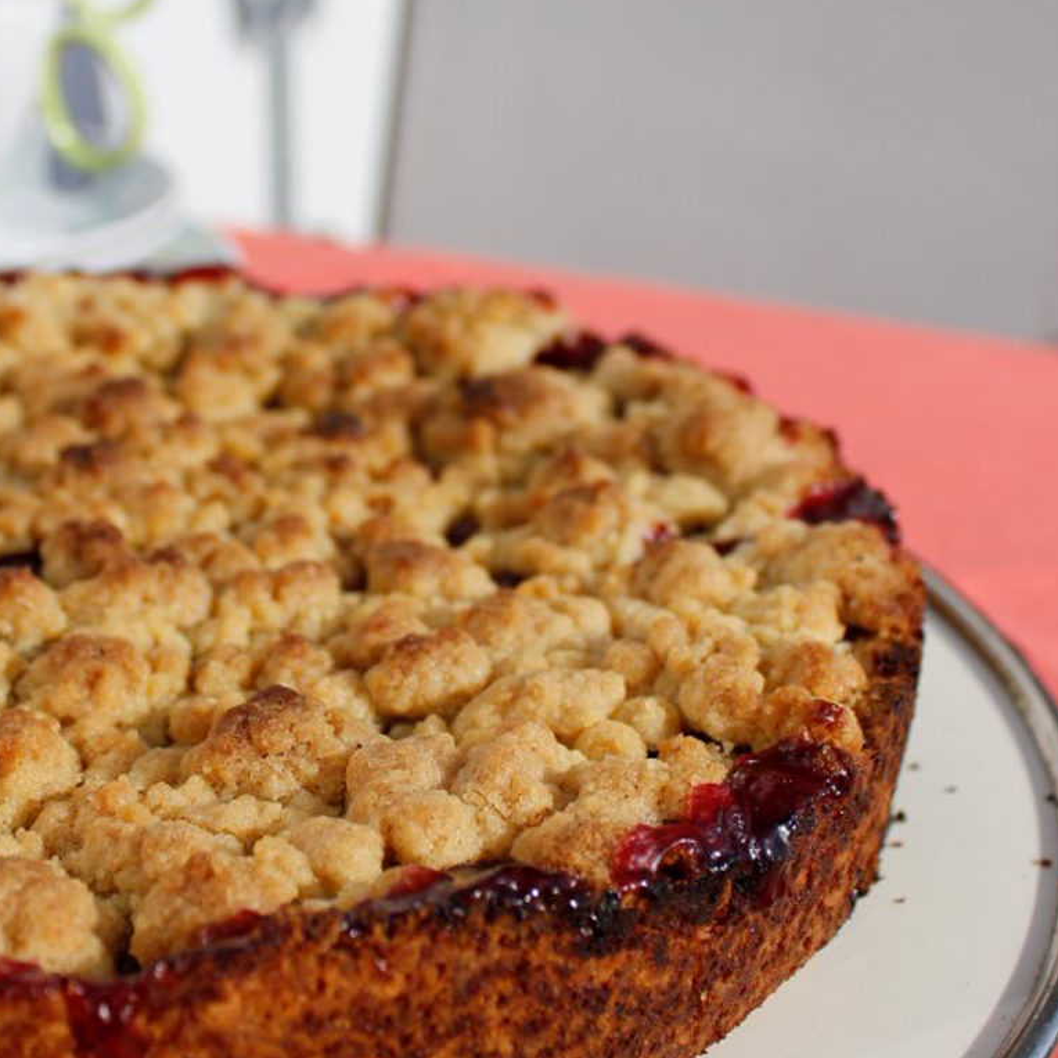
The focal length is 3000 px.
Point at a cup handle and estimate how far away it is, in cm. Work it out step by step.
Position in the image: (61, 104)
Endpoints: (86, 11), (97, 171)
Apparent span = √((97 − 86)² + (171 − 11)²) = 160 px
Physical span ≈ 4.6 cm
Depth = focal length × physical span ÷ apparent span = 3000 × 4.6 ÷ 160 = 86.2 cm
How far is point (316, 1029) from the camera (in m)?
0.493
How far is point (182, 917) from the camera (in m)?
0.500
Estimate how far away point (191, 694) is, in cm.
56.8
